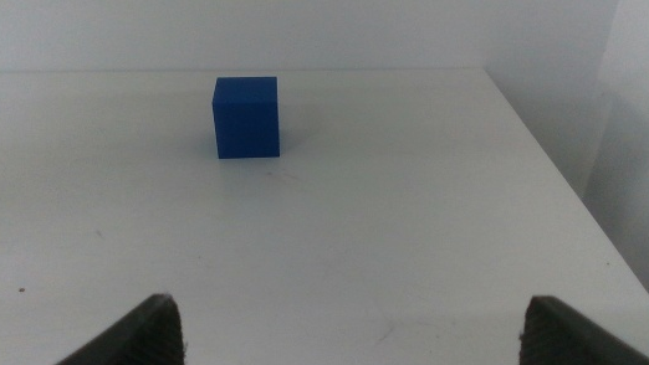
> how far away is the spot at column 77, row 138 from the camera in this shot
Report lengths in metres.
0.498
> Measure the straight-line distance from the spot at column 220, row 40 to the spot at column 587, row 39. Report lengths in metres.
0.420
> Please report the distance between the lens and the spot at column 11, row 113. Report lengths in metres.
0.538
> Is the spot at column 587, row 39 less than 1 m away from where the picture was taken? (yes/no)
yes
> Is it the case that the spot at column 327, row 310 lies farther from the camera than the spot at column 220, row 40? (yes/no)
no
